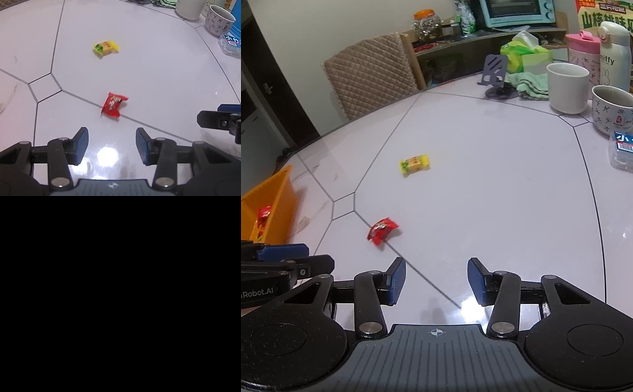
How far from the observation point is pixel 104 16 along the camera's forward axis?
42.1cm

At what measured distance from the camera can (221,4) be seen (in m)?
0.46

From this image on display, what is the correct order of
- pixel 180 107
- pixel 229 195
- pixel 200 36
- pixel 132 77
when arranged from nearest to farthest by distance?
pixel 229 195
pixel 180 107
pixel 132 77
pixel 200 36

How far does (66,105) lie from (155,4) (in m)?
0.44

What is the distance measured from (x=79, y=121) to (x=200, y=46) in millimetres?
343

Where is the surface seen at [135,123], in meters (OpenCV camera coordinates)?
(0.022, 0.038, 0.262)

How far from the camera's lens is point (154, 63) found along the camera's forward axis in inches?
13.44

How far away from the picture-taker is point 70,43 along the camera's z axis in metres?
0.34

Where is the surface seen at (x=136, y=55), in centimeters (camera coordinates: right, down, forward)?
(3.2, -8.6, 34.8)

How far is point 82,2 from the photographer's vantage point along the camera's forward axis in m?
0.46

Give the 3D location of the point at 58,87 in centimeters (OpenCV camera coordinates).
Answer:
(-10.2, -1.7, 27.9)

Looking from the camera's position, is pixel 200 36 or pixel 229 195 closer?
pixel 229 195

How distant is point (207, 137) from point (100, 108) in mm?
180

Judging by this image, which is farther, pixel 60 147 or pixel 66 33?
pixel 66 33

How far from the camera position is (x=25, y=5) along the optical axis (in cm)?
42.4

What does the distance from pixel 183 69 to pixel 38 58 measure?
288 mm

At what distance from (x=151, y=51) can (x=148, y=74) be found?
0.07 metres

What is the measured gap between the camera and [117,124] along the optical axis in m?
0.26

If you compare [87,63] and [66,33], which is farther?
[66,33]

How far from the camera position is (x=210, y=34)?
17.89 inches

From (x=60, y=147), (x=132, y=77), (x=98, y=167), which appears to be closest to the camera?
(x=60, y=147)

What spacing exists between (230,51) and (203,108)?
0.745 ft

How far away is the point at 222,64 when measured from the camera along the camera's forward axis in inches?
14.87
